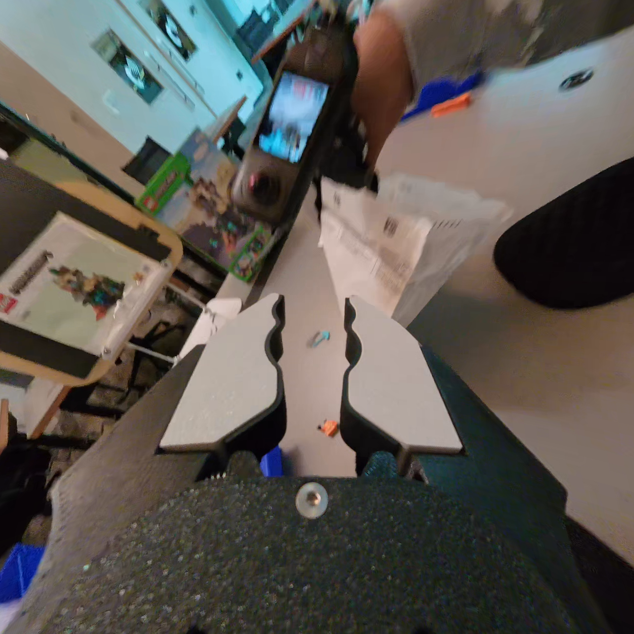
more distant of point 332,453 / point 295,97:
point 332,453
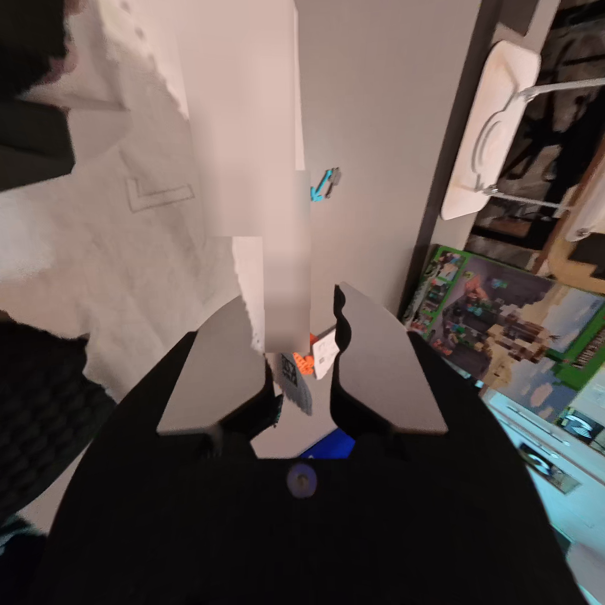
more distant of point 506,66 / point 423,502:
point 506,66
